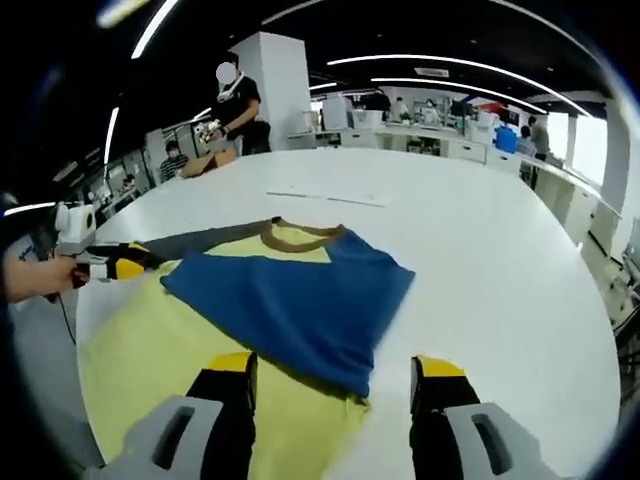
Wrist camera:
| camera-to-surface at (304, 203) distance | 394 millimeters. |
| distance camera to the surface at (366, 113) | 1907 millimeters. |
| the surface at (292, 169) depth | 633 millimeters. |
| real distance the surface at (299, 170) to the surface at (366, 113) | 1912 millimeters. |
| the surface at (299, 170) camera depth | 607 millimeters. |
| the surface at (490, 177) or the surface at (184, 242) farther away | The surface at (490, 177). |
